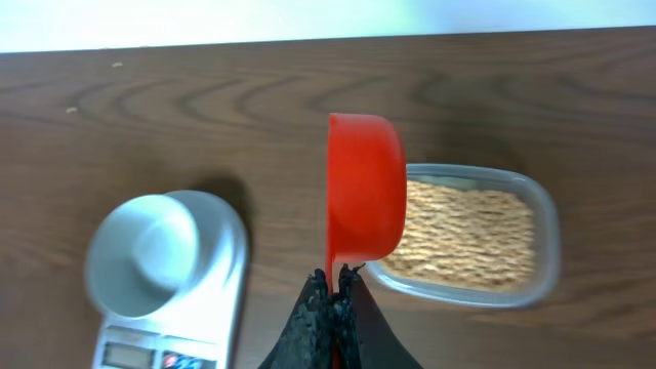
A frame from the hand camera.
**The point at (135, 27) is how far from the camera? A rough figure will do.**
49 cm

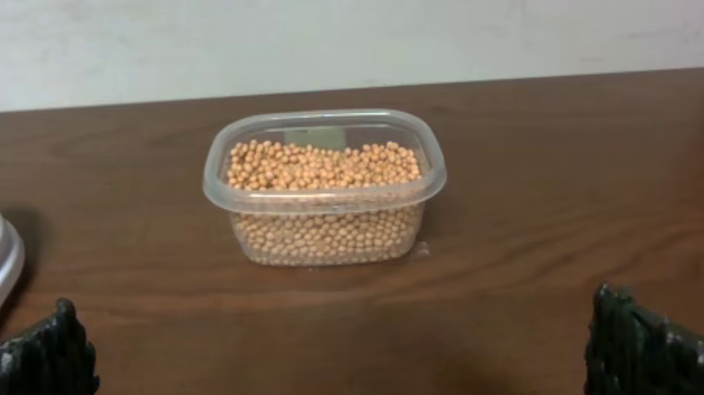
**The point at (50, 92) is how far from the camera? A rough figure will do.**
57 cm

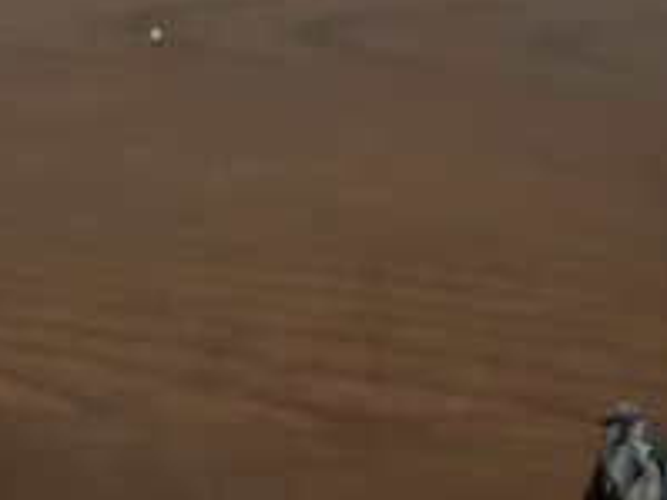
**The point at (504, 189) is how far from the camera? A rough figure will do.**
44 cm

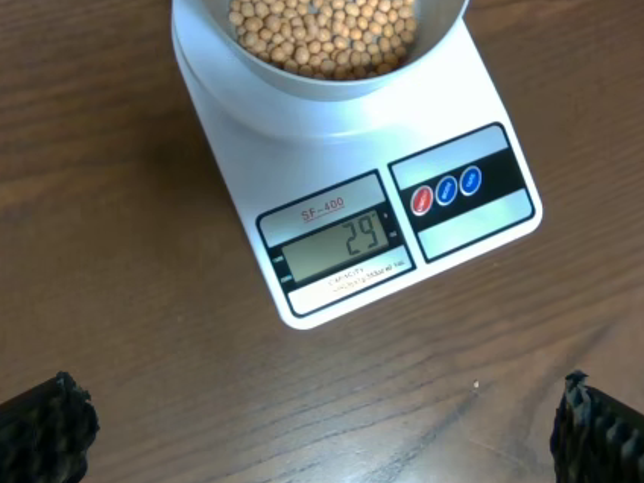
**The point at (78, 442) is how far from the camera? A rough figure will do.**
10 cm

